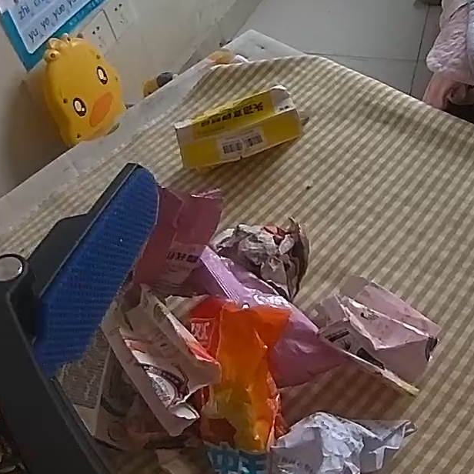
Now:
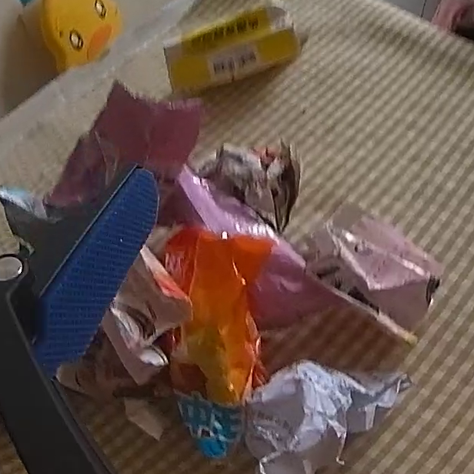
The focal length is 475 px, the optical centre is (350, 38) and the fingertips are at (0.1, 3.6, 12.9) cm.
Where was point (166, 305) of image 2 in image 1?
[197, 367]
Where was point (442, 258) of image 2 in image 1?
[438, 320]
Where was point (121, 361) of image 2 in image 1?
[155, 416]
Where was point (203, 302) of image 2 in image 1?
[229, 364]
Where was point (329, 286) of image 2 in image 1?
[339, 348]
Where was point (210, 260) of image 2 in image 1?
[234, 329]
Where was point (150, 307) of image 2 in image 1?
[181, 370]
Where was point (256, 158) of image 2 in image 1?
[269, 236]
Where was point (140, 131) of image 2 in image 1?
[167, 217]
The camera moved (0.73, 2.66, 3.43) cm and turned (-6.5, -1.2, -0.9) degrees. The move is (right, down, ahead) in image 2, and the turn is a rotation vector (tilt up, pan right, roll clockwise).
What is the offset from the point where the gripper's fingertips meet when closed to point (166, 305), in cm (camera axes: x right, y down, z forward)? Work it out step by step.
In image 1: (197, 367)
Lens distortion: too large to triangulate
Depth by eye ≈ 19.4 cm
Right of the camera ≈ -9.1 cm
Down from the camera ≈ 13.1 cm
From the fingertips = (right, down, depth) - fingertips = (-9.1, 13.1, 19.4) - (0.1, 3.6, 12.9) = (-9.2, 9.5, 6.5) cm
Would the fingertips close on that exact spot? no
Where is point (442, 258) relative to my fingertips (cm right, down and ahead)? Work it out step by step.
In image 1: (438, 320)
Lens distortion: too large to triangulate
Depth by eye ≈ 28.5 cm
Right of the camera ≈ 6.0 cm
Down from the camera ≈ 14.5 cm
From the fingertips = (right, down, depth) - fingertips = (6.0, 14.5, 28.5) - (0.1, 3.6, 12.9) = (5.9, 10.9, 15.6) cm
Would the fingertips close on that exact spot? no
